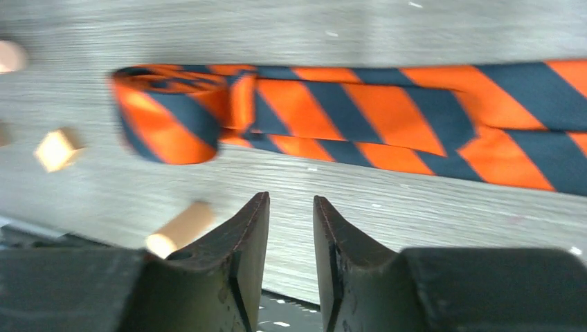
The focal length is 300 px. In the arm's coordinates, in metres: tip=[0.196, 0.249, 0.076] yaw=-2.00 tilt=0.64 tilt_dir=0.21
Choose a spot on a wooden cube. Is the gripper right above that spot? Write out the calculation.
Wooden cube: pixel (59, 148)
Spot straight below the gripper: (327, 160)
Error right in the image ≈ -0.259 m
Error up in the image ≈ -0.018 m, ignoring height (the point only appears above the landing spot because of the viewpoint)
Image right, in the arm's axes = (cos(yaw), sin(yaw)) = (cos(-2.00), sin(-2.00)) = (-0.416, -0.909)
Image up, in the arm's axes = (-sin(yaw), cos(yaw)) = (0.909, -0.416)
Move = error right * image right + error up * image up = -0.259 * (-0.416, -0.909) + (-0.018) * (0.909, -0.416) = (0.091, 0.243) m
New position = tip + move = (0.196, 0.249) + (0.091, 0.243) = (0.287, 0.492) m
Length of the move = sqrt(0.091^2 + 0.243^2) = 0.259 m
Lined up (within 0.02 m)? 0.259 >= 0.02, so no
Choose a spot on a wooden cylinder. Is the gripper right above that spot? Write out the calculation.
Wooden cylinder: pixel (186, 226)
Spot straight below the gripper: (327, 160)
Error right in the image ≈ -0.103 m
Error up in the image ≈ -0.060 m
Image right, in the arm's axes = (cos(yaw), sin(yaw)) = (cos(-2.00), sin(-2.00)) = (-0.416, -0.909)
Image up, in the arm's axes = (-sin(yaw), cos(yaw)) = (0.909, -0.416)
Move = error right * image right + error up * image up = -0.103 * (-0.416, -0.909) + (-0.060) * (0.909, -0.416) = (-0.012, 0.119) m
New position = tip + move = (0.196, 0.249) + (-0.012, 0.119) = (0.184, 0.368) m
Length of the move = sqrt((-0.012)^2 + 0.119^2) = 0.120 m
Lined up (within 0.02 m)? 0.120 >= 0.02, so no
